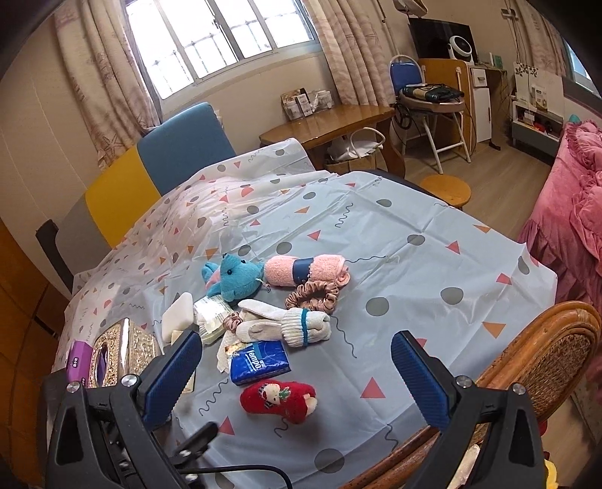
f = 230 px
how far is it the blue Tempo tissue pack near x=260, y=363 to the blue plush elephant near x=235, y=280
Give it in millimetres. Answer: Best guess: 138mm.
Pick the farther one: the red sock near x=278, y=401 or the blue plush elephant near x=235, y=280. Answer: The blue plush elephant is farther.
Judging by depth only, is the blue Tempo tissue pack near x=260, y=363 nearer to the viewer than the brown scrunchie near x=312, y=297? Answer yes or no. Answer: yes
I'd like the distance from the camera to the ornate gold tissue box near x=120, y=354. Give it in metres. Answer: Roughly 0.251m.
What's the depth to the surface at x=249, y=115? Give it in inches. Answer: It's 42.7in away.
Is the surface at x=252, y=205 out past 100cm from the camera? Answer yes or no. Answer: no
